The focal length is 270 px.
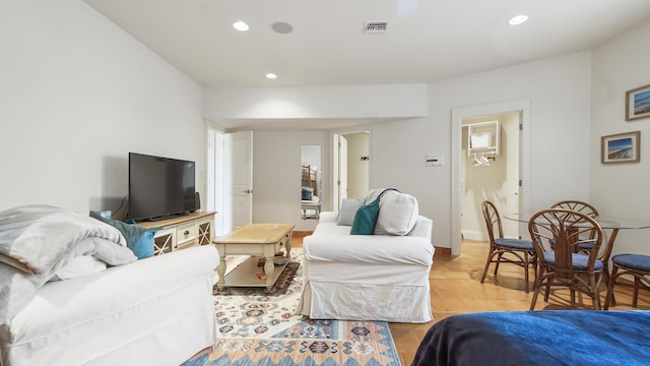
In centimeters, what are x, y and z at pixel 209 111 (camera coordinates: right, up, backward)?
(-181, 112, -424)

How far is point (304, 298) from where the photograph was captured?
208 centimetres

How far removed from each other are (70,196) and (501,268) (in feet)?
14.7

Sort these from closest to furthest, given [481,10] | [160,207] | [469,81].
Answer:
1. [481,10]
2. [160,207]
3. [469,81]

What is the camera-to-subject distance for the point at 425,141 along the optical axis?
4137mm

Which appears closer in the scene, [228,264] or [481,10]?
[481,10]

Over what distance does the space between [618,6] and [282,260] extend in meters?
3.93

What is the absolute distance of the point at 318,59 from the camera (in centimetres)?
328

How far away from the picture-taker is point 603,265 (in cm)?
205

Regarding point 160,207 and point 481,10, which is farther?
point 160,207

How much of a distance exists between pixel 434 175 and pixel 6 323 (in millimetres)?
4199

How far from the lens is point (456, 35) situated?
2.74 metres

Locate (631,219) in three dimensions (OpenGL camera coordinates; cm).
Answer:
(297, -35, -263)

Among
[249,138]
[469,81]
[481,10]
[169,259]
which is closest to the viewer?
[169,259]

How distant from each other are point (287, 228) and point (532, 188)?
3060 millimetres

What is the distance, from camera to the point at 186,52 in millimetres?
3121

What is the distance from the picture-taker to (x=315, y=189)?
5.55m

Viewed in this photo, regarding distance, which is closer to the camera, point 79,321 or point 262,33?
point 79,321

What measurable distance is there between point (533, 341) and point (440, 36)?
286 centimetres

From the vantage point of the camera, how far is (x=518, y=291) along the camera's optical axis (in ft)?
8.72

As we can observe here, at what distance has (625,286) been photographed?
8.86 feet

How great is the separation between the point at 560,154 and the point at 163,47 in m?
4.78

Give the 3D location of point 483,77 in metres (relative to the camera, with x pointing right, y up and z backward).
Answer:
(2.15, 1.42, -3.66)
